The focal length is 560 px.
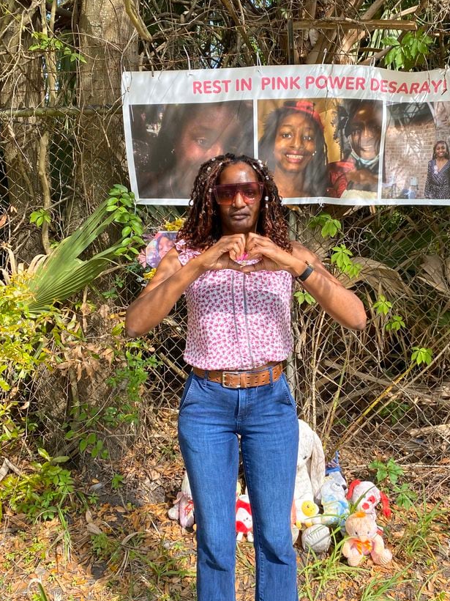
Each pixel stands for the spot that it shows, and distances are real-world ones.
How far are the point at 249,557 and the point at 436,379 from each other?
5.12 ft

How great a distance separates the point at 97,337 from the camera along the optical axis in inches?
126

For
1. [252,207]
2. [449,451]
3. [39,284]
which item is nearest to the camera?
[252,207]

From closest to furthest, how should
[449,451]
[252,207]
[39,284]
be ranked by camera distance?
[252,207] → [39,284] → [449,451]

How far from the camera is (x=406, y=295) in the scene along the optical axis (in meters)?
3.15

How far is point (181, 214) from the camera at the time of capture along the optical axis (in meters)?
3.19

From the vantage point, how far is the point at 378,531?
2830 mm

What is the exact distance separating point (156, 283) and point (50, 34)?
1925 millimetres

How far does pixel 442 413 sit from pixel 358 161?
171 centimetres

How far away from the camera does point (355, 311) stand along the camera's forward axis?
1.89 m

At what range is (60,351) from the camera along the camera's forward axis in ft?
10.3

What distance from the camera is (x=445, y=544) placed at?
2842mm

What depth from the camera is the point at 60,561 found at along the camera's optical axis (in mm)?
2792

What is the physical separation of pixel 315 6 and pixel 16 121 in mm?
1714

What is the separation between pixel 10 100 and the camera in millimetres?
3260

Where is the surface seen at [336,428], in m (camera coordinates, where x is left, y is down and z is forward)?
(-0.70, 0.81, 3.47)

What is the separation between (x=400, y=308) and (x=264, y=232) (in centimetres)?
158

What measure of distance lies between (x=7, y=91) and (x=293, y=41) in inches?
64.5

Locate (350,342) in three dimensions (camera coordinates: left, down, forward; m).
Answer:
(-0.74, 0.25, 3.24)

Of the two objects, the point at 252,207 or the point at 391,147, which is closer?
the point at 252,207

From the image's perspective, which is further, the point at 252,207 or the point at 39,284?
the point at 39,284

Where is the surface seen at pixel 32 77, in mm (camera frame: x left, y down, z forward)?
(1071, -1242, 3200)
